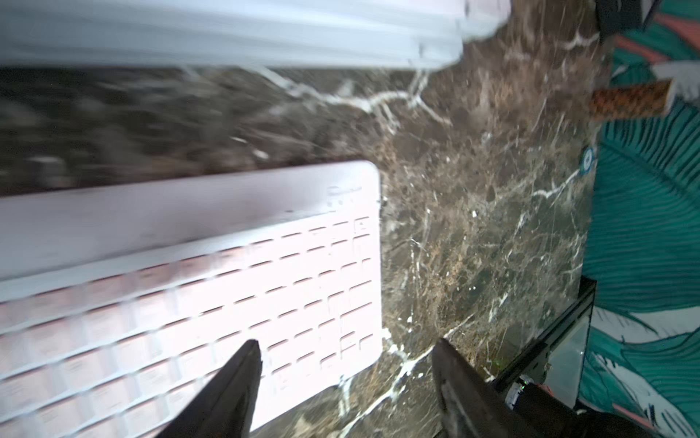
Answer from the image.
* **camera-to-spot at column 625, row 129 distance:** 0.413 m
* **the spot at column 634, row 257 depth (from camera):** 0.439 m
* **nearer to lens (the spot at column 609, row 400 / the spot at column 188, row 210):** the spot at column 188, row 210
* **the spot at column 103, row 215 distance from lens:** 0.108 m
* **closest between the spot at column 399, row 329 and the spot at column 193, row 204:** the spot at column 193, row 204
